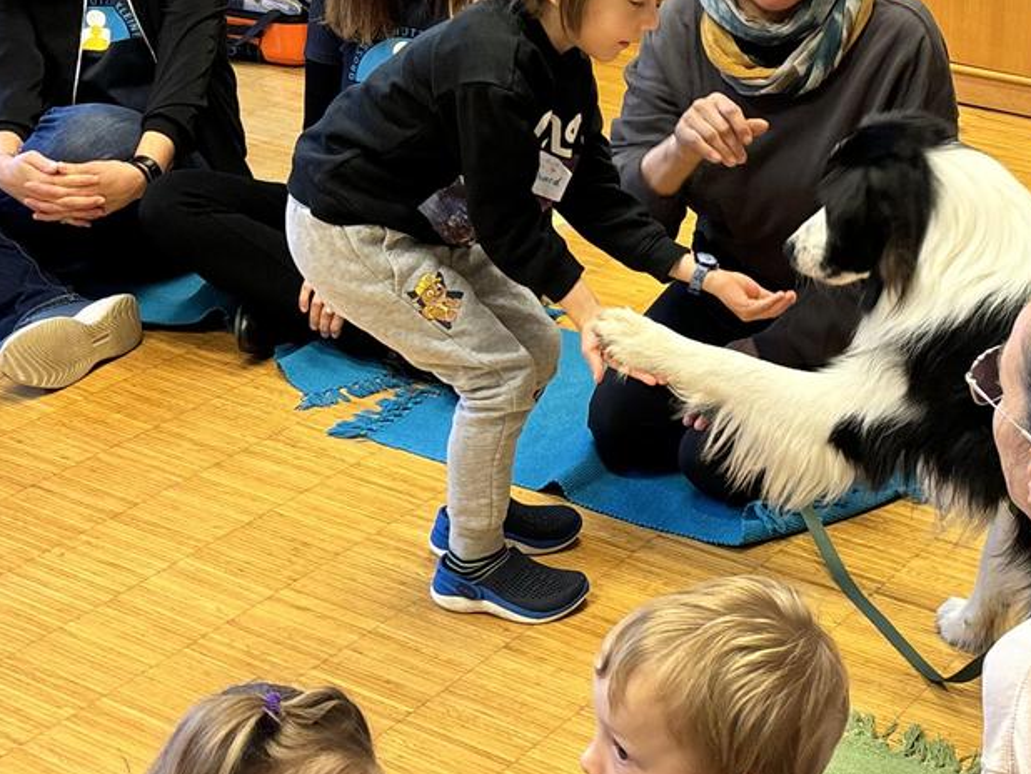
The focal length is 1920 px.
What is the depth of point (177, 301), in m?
3.357
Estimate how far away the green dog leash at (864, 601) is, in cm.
240.0
